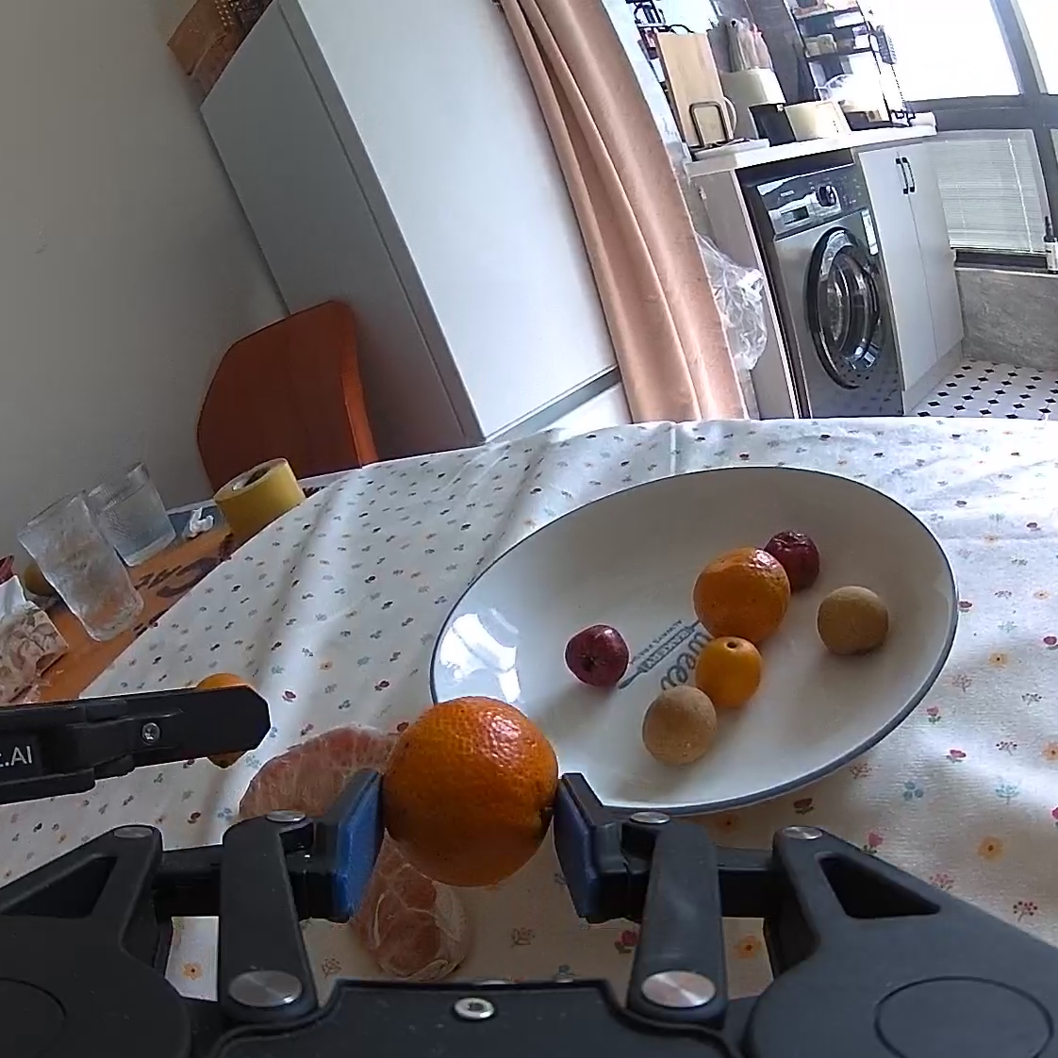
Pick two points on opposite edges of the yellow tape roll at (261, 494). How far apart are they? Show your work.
Physical size: about 7.7 cm
Opposite edges: (225, 519), (295, 475)
Apparent size = sqrt((295 - 225)^2 + (519 - 475)^2) = 83 px
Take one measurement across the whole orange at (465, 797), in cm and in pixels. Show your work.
Physical size: about 3.8 cm
Opposite edges: (448, 883), (487, 698)
Apparent size = sqrt((487 - 448)^2 + (883 - 698)^2) = 189 px
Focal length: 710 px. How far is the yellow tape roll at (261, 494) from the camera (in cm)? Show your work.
Distance = focal length * physical size / apparent size = 710 * 7.7 / 83 = 65.9 cm
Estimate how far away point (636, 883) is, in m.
0.09
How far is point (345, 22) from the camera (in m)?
0.77
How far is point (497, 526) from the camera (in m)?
0.46
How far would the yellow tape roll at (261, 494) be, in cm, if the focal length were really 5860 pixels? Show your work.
Distance = focal length * physical size / apparent size = 5860 * 7.7 / 83 = 543.6 cm
